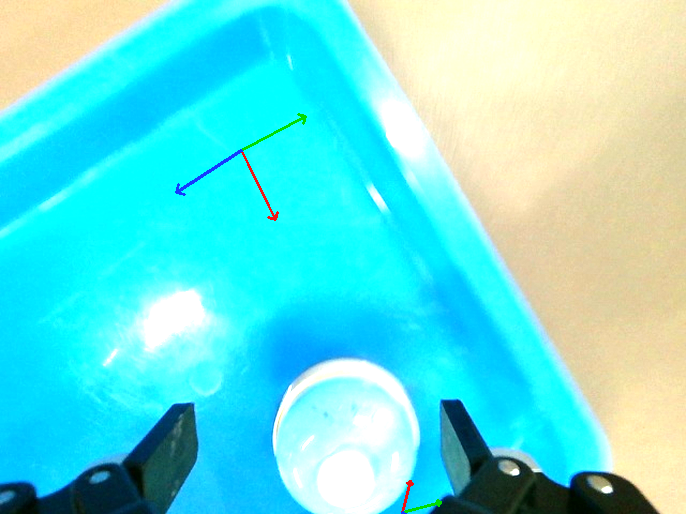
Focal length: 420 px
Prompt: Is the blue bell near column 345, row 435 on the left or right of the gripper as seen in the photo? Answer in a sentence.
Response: In this image, the blue bell near column 345, row 435 sits on the gripper's right.

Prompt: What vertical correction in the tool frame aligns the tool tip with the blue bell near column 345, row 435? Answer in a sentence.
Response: Seen from the wrist camera, the blue bell near column 345, row 435 sits off the gripper axis vertically, at 0.006 m down.

